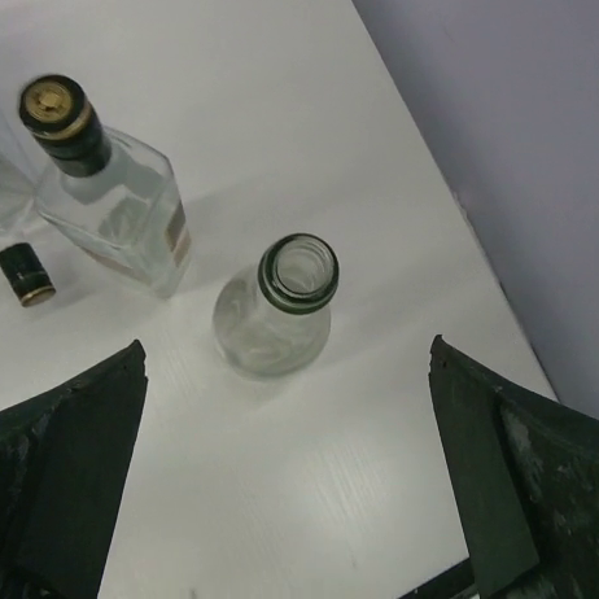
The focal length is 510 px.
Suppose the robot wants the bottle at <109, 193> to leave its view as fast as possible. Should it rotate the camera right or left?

right

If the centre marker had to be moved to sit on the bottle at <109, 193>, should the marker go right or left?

left

